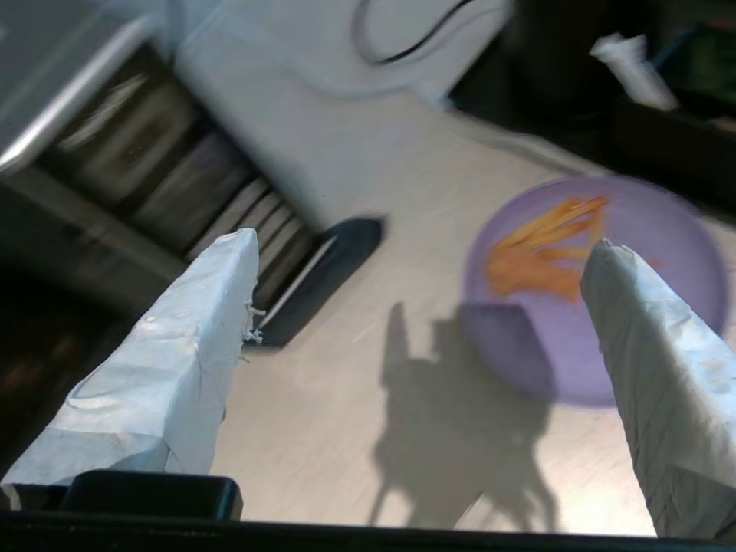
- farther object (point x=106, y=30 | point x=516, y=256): point x=516, y=256
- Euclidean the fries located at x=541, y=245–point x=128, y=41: 33.5 centimetres
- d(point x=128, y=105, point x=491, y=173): 32.2 centimetres
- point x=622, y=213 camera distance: 42.1 centimetres
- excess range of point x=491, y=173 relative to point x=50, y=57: 22.9 centimetres
